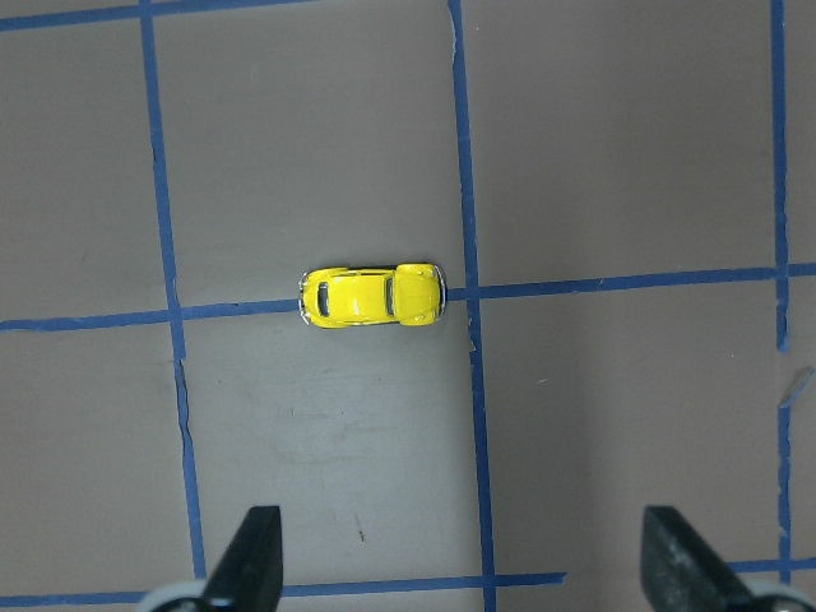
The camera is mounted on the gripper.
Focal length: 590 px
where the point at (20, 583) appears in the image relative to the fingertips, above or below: Below.
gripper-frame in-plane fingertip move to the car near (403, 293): Left: 2 cm, up: 4 cm.
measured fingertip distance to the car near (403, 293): 29 cm.
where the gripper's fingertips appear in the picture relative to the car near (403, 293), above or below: Below.
